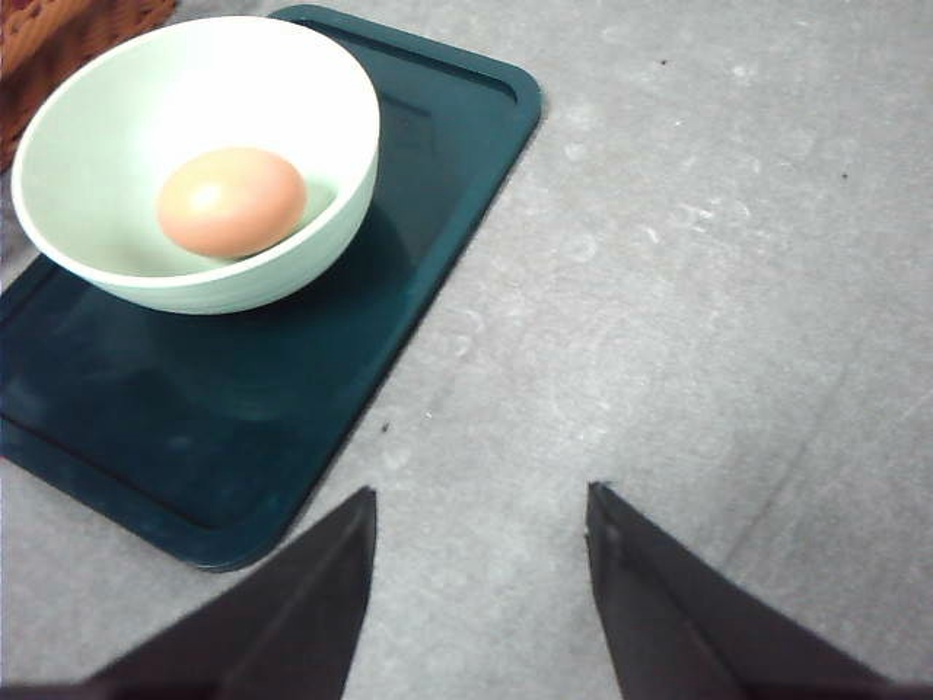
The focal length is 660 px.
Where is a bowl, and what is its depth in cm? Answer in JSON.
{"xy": [190, 88], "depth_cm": 28.3}
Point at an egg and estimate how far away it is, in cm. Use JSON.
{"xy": [231, 203], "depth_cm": 25.6}
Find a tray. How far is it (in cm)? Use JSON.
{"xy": [196, 429], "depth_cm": 25.3}
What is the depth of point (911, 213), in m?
0.295
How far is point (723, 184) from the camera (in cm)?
30.5
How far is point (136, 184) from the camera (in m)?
0.279
